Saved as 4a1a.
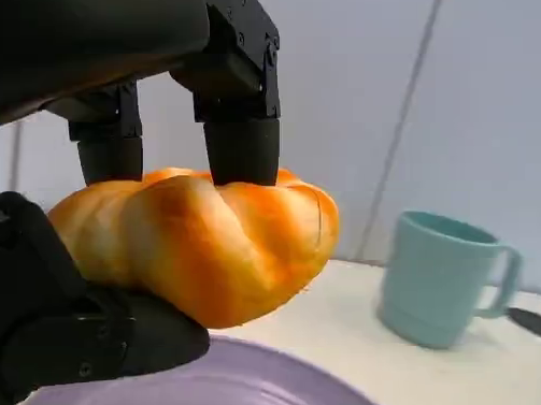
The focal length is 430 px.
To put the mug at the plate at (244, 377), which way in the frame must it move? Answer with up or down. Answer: Down
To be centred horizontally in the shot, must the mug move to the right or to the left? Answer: Left
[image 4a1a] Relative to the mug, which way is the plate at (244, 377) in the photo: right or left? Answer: Left
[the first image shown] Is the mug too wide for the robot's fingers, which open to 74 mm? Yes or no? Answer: Yes
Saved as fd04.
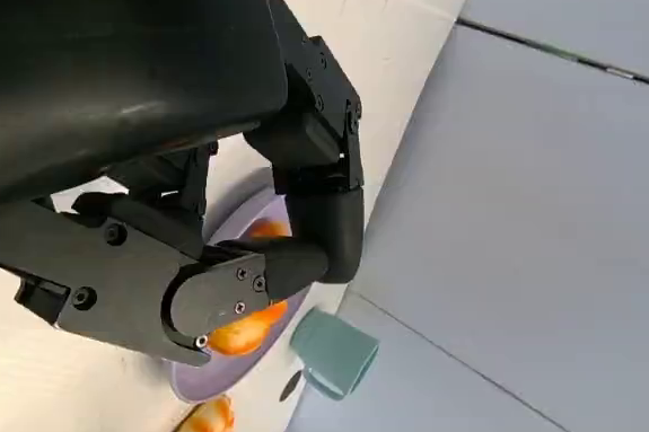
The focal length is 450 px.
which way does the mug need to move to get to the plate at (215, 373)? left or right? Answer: Left
